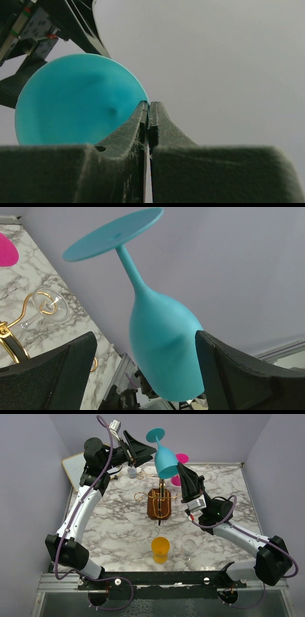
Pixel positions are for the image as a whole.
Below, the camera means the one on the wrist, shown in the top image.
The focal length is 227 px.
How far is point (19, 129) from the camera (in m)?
0.137
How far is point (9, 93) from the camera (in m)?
0.226
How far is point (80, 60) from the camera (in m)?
0.154
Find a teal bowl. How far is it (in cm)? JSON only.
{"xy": [73, 101], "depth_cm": 15.8}
